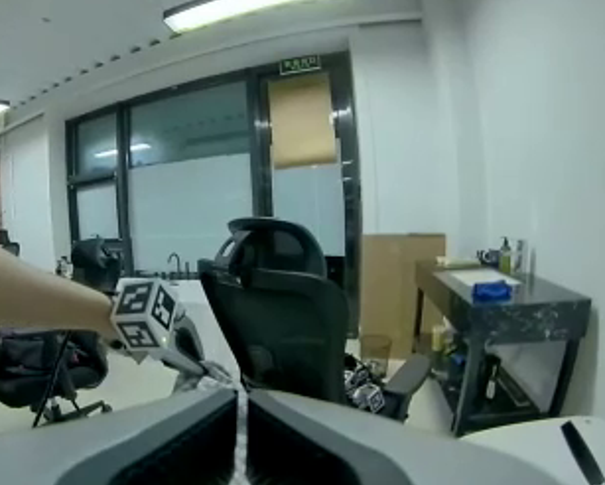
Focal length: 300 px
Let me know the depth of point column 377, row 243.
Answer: about 2.30 m
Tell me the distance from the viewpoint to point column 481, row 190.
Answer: about 1.88 m
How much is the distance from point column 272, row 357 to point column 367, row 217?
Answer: about 1.72 m
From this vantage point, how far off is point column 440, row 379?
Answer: about 1.43 m
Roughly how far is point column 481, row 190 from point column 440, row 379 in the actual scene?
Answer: about 1.22 m
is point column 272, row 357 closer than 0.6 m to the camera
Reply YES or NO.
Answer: NO
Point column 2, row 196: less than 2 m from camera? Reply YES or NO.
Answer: NO
